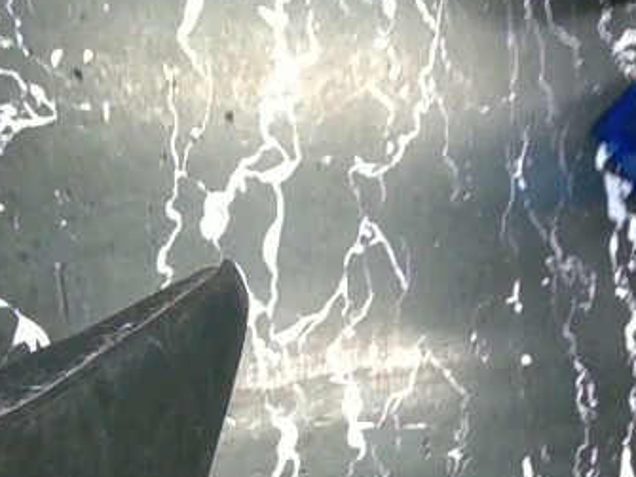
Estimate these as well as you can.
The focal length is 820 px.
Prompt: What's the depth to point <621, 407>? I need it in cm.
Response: I'd estimate 45.3 cm.

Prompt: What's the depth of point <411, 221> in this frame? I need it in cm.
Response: The camera is 41.1 cm from point <411, 221>.

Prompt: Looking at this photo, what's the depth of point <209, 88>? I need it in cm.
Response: I'd say 38.1 cm.

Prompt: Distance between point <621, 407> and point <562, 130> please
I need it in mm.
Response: Estimated: 163 mm.

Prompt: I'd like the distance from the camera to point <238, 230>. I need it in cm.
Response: Looks like 38.8 cm.

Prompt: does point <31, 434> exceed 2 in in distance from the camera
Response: yes

